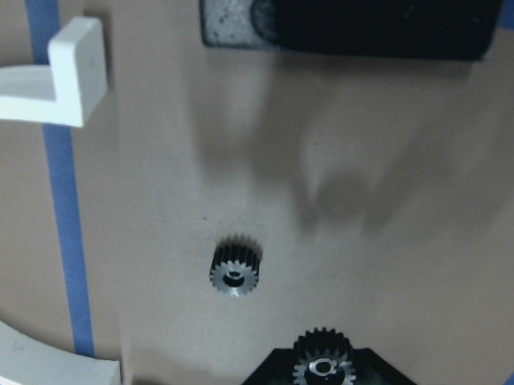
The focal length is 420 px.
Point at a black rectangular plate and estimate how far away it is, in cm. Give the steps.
Position in the image: (349, 28)
Edges: (201, 30), (494, 30)
Size in pixels = 494 - 201 = 293 px
Real size ≈ 8.9 cm
Depth = focal length × real size / size in pixels = 420 × 8.9 / 293 = 12.8 cm
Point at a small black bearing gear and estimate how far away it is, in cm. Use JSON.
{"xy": [324, 363], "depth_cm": 13.9}
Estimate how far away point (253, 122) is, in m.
0.158
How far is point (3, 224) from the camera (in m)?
0.186
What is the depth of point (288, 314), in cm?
22.5
